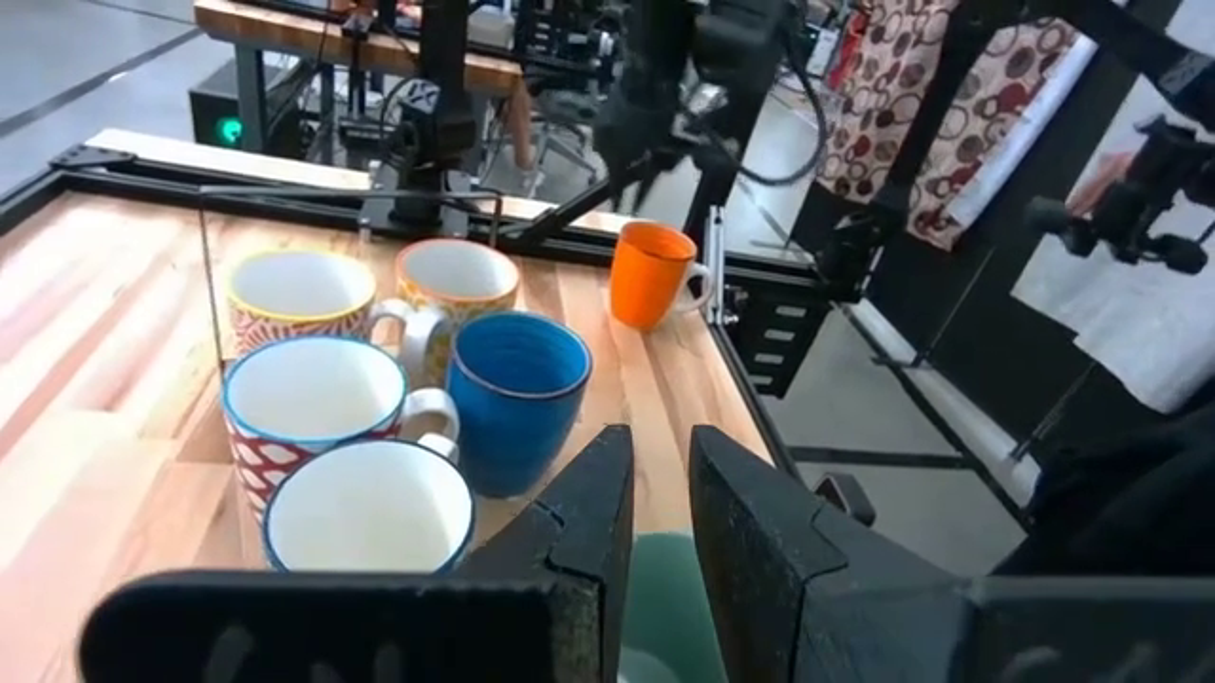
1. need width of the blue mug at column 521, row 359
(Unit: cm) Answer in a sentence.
To grasp the blue mug at column 521, row 359, the gripper must open about 7.9 centimetres.
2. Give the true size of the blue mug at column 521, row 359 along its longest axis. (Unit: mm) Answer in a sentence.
Tip to tip, the blue mug at column 521, row 359 measures about 121 millimetres.
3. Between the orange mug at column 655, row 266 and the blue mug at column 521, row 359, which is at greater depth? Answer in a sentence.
In this photo, of the orange mug at column 655, row 266 and the blue mug at column 521, row 359, the more distant one is the orange mug.
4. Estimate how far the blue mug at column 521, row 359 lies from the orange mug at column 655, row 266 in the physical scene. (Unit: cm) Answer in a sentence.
Measured in 3D, the distance from the orange mug at column 655, row 266 to the blue mug at column 521, row 359 is 27.7 centimetres.
